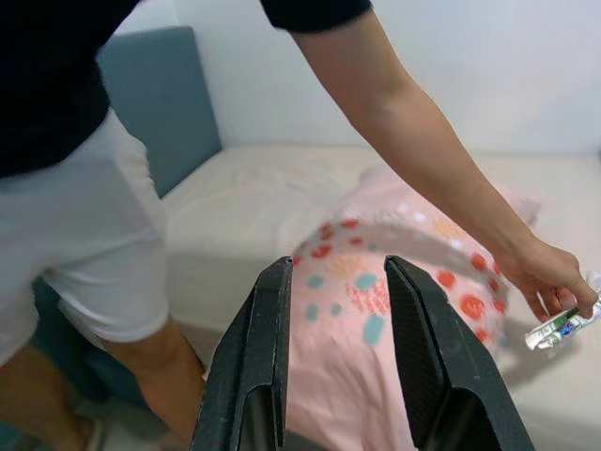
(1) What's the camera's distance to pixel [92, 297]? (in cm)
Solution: 52.3 cm, roughly.
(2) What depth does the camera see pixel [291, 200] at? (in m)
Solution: Roughly 1.078 m from the viewpoint.
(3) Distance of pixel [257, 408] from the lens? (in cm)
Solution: Depth: 6.7 cm.
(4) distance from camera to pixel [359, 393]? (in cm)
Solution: Somewhere near 47.7 cm.
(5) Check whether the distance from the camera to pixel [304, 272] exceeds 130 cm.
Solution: no
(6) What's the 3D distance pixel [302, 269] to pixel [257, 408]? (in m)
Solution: ~0.543 m
